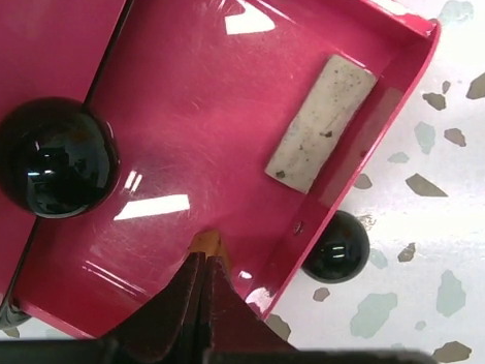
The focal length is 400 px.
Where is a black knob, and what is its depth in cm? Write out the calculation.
Location: (55, 158)
Endpoints: (36, 99), (71, 215)
Size in pixels = √((71 − 36)² + (215 − 99)²) = 121 px
Actual size ≈ 2.9 cm
Depth = focal length × actual size ÷ size in pixels = 400 × 2.9 ÷ 121 = 9.6 cm
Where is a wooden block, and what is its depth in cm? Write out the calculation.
Location: (344, 85)
Endpoints: (285, 183), (356, 64)
Size in pixels = √((356 − 285)² + (183 − 64)²) = 139 px
Actual size ≈ 5.7 cm
Depth = focal length × actual size ÷ size in pixels = 400 × 5.7 ÷ 139 = 16.4 cm
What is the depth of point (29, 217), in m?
0.127
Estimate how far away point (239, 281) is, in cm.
19.2
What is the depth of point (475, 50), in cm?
16.4
